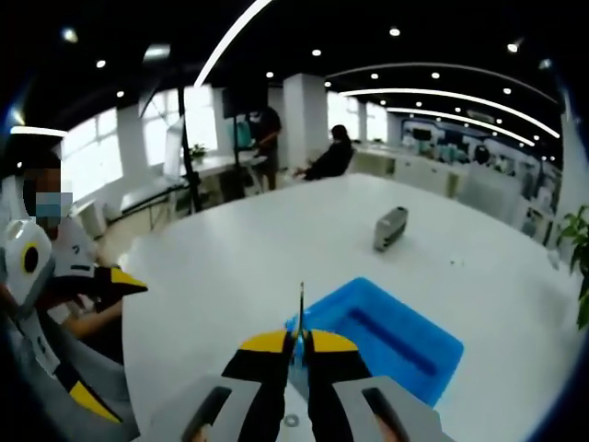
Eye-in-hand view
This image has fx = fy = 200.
**how far is point column 253, row 277 from point column 388, row 204 in real life
Tell me briefly.**
That's roughly 52.0 cm.

**camera to point column 388, row 204 distance pls
Tell me briefly.**
The depth is 61.9 cm.

**Can you measure point column 335, row 180 to point column 402, row 269? Tell me briefly.**
Somewhere around 66.1 cm.

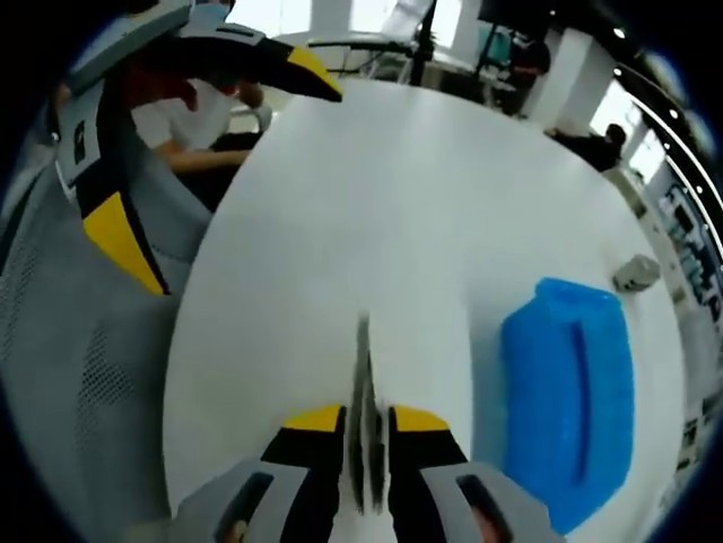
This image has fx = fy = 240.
**how far is point column 497, row 246 from point column 210, row 127 in real life
Tell me briefly.**
That's roughly 73.4 cm.

**camera to point column 497, row 246 distance pls
Tell me briefly.**
The depth is 18.9 cm.

**Can you measure point column 392, row 188 to point column 521, row 223? Tell me briefly.**
Somewhere around 14.4 cm.

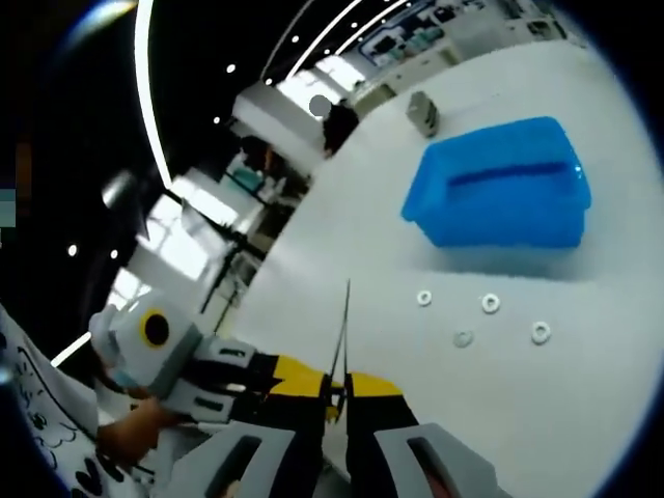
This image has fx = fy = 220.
**how far is the container at pixel column 498, row 187 from point column 384, row 282 in real life
Tell me briefly.**
That's roughly 17.4 cm.

**camera to point column 448, row 321 distance pls
Tell me briefly.**
The depth is 16.3 cm.

**Can you measure point column 516, row 288 to point column 316, row 162? Tell me briefly.**
Somewhere around 391.0 cm.

